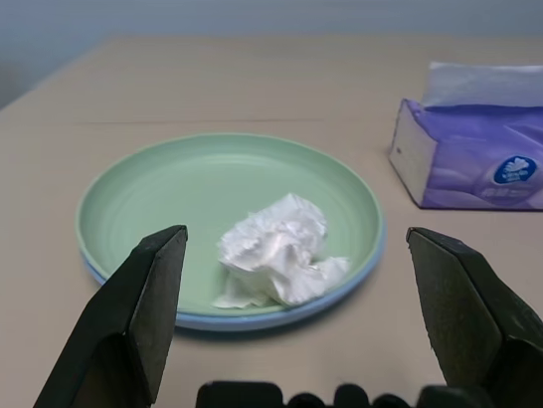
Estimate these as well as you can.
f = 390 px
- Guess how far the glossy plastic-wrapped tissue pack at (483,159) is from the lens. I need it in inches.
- Close to 10.8 in.
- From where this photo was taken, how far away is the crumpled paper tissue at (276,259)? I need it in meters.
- Roughly 0.186 m.
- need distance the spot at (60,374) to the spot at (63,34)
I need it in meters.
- Somewhere around 1.164 m.
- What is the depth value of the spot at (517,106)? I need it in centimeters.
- Roughly 29.9 cm from the viewpoint.
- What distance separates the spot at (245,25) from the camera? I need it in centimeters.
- That's 99.8 cm.
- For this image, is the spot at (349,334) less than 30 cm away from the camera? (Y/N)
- Y
